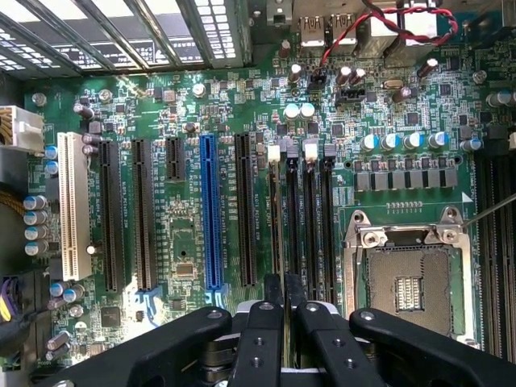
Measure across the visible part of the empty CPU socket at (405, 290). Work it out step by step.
Physical size ≈ 4.9 cm
Endpoints: (368, 291), (448, 290)
Size in the image = √((448 − 368)² + (291 − 290)²) = 80 px
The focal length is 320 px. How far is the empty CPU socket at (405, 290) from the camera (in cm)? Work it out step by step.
Distance from the camera = focal length × physical size / size in the image = 320 × 4.9 / 80 = 19.6 cm
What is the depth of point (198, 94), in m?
0.195
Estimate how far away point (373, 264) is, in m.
0.190
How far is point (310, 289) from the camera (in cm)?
19.0
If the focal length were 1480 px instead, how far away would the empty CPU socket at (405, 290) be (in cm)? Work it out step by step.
Distance from the camera = focal length × physical size / size in the image = 1480 × 4.9 / 80 = 90.7 cm
